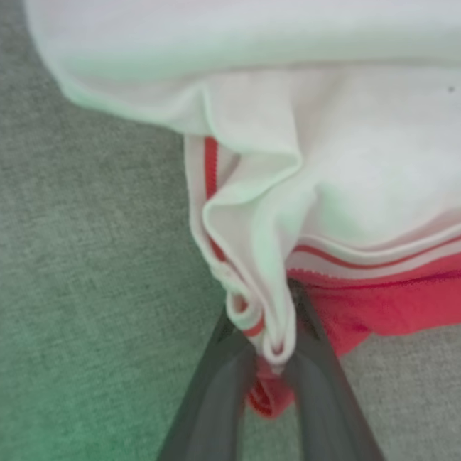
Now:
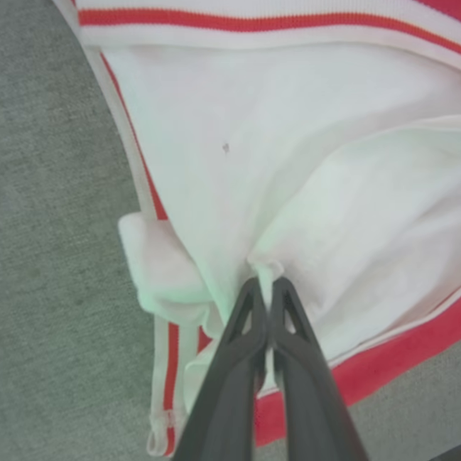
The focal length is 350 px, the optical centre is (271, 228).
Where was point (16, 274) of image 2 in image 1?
[163, 362]
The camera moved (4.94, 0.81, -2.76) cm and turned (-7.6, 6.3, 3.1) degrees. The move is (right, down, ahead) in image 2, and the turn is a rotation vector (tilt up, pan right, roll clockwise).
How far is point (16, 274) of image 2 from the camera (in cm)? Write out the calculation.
Match in image 1: (163, 362)
Lens distortion: small
Corrected for the turn = (163, 362) rotated by (7.6, -6.3, -3.1) degrees = (131, 322)
Disparity in x = 131 - 16 = 115 px
Pixels from centre = 131 - 271 = -140 px
Depth = (focal length · move right - pixels from centre · move ahead) / disparity = (350 · 4.94 - (-140) · (-2.76)) / 115 = (1729 - 386.4) / 115 = 1342.6 / 115 = 11.7 cm
